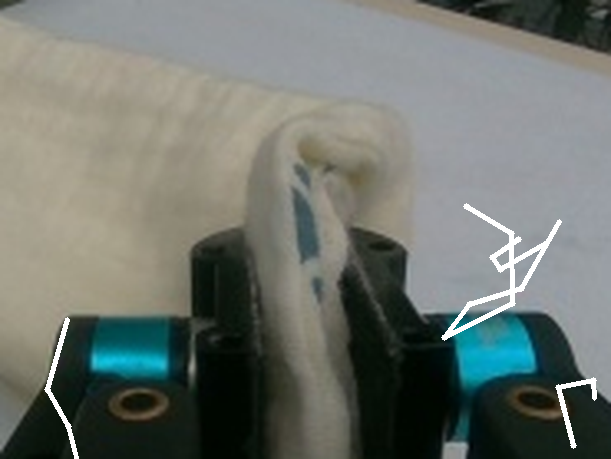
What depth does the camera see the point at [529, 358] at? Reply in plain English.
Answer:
The point at [529, 358] sits about 8.1 cm away.
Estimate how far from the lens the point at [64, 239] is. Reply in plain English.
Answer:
Approximately 15.3 cm.
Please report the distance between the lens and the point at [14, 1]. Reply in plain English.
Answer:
Maybe 48.1 cm.
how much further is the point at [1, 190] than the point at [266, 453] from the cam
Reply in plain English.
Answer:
Something like 7.7 cm.
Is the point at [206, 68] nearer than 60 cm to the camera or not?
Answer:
Yep
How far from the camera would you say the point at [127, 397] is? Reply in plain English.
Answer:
Estimated at 6.7 cm.
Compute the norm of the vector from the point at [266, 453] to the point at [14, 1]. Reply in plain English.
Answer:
Around 48.2 cm.
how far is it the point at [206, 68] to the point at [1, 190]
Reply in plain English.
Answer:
Around 26.4 cm, point to point.
